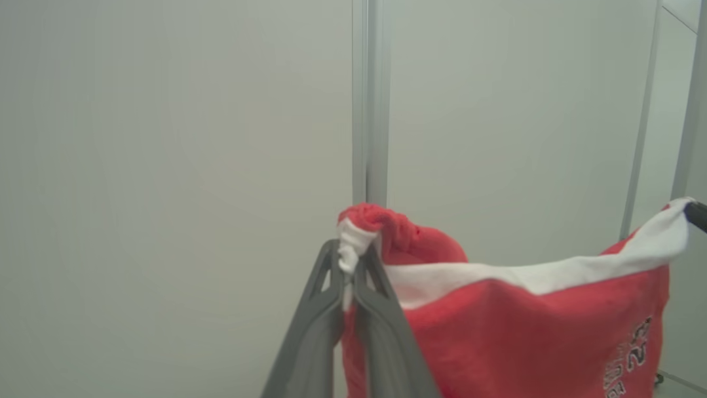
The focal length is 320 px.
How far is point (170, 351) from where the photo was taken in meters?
0.444

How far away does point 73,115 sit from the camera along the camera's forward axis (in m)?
0.366

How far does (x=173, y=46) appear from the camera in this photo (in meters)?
0.411

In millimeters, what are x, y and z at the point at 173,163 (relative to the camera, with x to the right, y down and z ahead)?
(-239, -47, 427)

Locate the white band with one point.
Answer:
(524,278)

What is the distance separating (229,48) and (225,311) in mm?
379

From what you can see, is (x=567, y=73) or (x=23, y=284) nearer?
(x=23, y=284)

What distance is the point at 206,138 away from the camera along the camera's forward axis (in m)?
0.446

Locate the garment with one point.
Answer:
(524, 343)

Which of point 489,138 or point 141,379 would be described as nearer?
point 141,379

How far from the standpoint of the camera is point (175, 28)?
0.410 metres

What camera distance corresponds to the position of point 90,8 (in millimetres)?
363

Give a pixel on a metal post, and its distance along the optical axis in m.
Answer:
(370, 87), 0.518 m

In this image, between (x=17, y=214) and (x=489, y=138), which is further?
(x=489, y=138)

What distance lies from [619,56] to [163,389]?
1128 mm

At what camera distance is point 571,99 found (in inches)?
27.54

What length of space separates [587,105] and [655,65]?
23.4 cm

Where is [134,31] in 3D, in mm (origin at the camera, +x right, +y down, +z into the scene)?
(-261, -200, 388)

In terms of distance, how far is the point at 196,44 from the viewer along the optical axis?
0.423 meters

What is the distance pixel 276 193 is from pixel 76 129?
0.255 m
